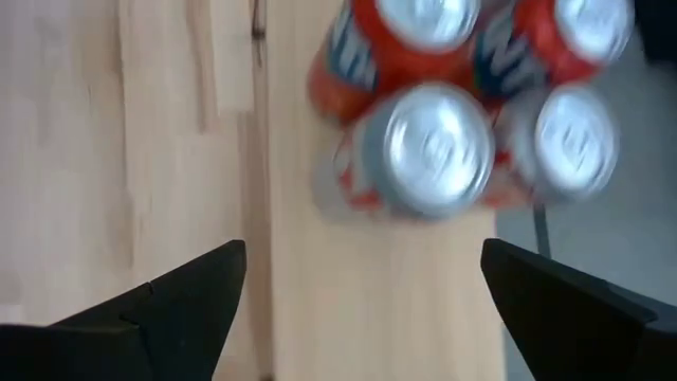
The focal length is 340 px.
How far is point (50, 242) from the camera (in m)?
0.328
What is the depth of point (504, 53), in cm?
20.6
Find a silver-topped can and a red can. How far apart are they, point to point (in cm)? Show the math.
Silver-topped can: at (555, 131), depth ≈ 17.5 cm
Red can: at (546, 43), depth ≈ 18.6 cm
Gap across the image ≈ 5.0 cm
Depth gap = 18.6 - 17.5 = 1.1 cm
Straight-line distance = √(gap across the image² + depth gap²) = √(5.0² + 1.1²) = 5.1 cm
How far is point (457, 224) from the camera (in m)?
0.293
